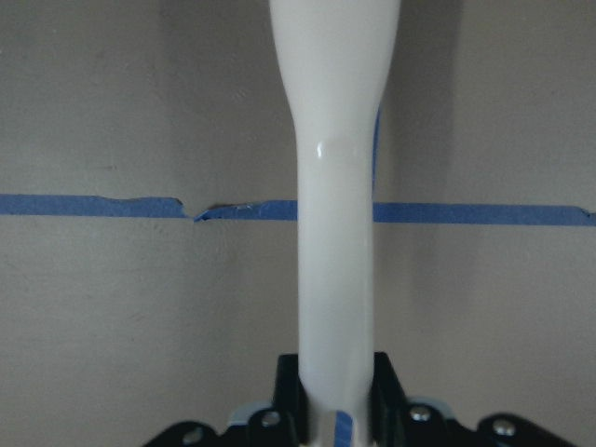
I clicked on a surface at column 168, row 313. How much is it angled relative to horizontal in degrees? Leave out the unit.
0
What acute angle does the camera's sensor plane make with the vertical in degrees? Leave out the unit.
70
